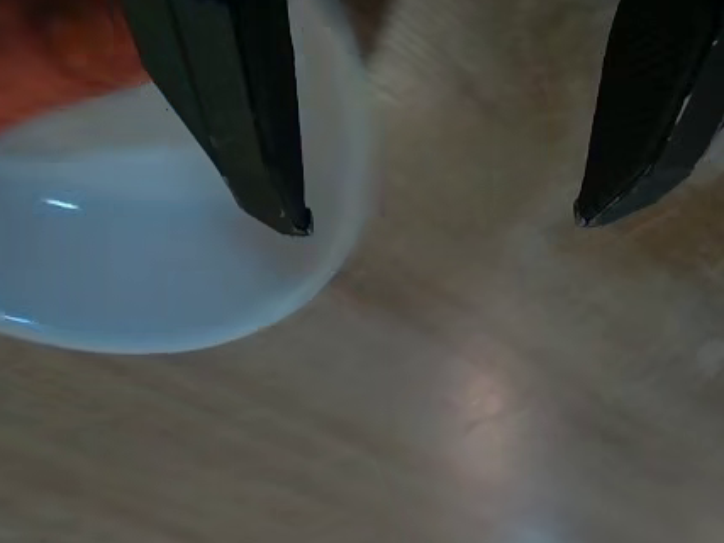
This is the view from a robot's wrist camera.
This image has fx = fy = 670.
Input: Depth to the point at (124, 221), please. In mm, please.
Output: 201
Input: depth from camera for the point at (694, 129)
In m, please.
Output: 0.08
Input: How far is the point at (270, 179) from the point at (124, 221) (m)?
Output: 0.12
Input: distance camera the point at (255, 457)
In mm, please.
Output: 344
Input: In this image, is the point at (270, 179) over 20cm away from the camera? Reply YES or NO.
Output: NO.
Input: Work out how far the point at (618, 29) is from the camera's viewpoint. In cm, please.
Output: 10
